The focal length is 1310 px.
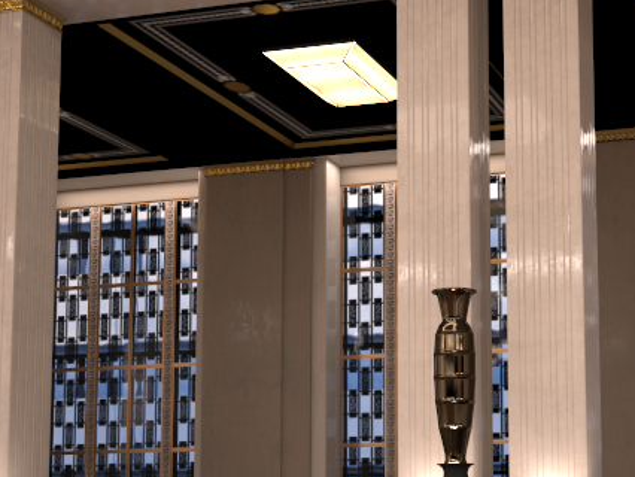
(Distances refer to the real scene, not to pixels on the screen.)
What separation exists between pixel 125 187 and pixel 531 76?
37.2ft

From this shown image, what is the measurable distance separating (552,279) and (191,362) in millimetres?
10503

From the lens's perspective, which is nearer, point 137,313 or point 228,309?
point 228,309

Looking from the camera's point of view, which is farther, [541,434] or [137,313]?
[137,313]

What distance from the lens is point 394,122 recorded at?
18851 millimetres

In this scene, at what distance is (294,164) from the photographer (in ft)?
66.6

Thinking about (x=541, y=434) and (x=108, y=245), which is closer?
(x=541, y=434)

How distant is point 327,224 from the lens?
20.0 m

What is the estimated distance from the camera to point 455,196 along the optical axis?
11983 mm

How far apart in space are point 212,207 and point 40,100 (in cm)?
648

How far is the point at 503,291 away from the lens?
19.3m

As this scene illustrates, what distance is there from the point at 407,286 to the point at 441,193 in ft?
3.00

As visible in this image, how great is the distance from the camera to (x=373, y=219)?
20308 millimetres

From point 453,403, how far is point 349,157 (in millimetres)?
10268

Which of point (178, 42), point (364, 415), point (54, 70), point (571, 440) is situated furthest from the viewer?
point (364, 415)

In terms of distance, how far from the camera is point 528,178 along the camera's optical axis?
11.7m

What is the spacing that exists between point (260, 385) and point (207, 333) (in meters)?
1.20

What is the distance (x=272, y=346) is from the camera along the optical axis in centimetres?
1983

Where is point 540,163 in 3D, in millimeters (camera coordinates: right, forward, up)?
(1993, 11726, 680)

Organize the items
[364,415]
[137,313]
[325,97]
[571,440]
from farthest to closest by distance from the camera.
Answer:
[137,313] → [364,415] → [325,97] → [571,440]

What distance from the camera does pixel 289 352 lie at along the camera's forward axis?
19734 mm

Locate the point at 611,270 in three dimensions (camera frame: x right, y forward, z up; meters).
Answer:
(4.09, 18.02, -0.43)

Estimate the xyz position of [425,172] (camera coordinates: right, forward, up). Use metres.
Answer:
(1.00, 12.15, 0.61)
